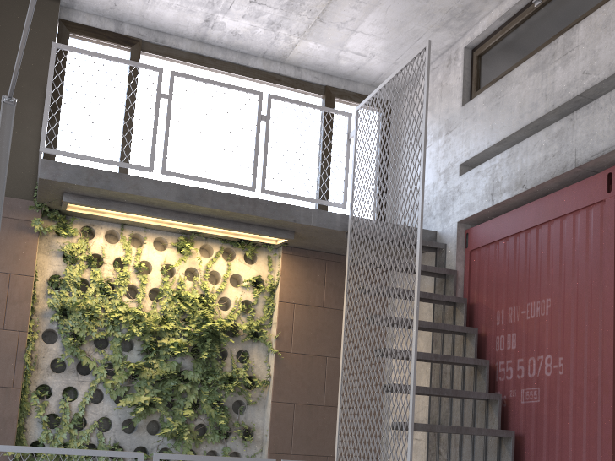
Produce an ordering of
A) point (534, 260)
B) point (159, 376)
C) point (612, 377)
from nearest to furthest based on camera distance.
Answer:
point (612, 377)
point (534, 260)
point (159, 376)

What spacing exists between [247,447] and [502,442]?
2.61 meters

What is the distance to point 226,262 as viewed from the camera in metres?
7.50

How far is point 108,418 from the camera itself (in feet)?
22.2

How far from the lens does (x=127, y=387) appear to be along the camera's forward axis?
6851 mm

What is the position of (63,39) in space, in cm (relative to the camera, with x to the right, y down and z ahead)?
(-233, -180, 746)

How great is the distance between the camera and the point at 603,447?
15.8 ft

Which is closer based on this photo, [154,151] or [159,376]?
[154,151]

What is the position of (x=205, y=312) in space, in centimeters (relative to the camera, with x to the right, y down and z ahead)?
(-99, 80, 718)

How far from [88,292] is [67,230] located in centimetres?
61

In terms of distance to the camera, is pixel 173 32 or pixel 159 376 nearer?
pixel 159 376

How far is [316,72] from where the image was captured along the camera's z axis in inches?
330

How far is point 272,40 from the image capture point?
7845mm

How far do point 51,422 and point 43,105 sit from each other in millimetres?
2927

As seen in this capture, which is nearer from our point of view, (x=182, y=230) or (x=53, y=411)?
(x=53, y=411)

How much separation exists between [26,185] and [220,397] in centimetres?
262

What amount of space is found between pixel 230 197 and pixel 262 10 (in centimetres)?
193

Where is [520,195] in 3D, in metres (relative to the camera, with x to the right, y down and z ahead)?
(1.75, -0.28, 6.18)

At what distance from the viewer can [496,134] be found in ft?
21.8

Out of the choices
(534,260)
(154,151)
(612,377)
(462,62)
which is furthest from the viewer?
(462,62)

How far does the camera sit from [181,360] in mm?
7096

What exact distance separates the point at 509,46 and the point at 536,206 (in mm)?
1654

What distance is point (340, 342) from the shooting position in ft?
24.7
